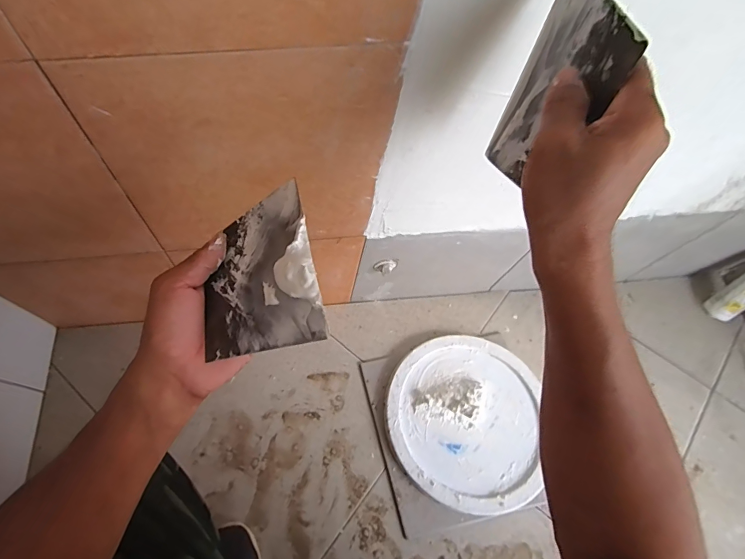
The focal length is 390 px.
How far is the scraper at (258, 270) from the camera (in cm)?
29.2
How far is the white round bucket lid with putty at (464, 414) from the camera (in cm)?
70.4
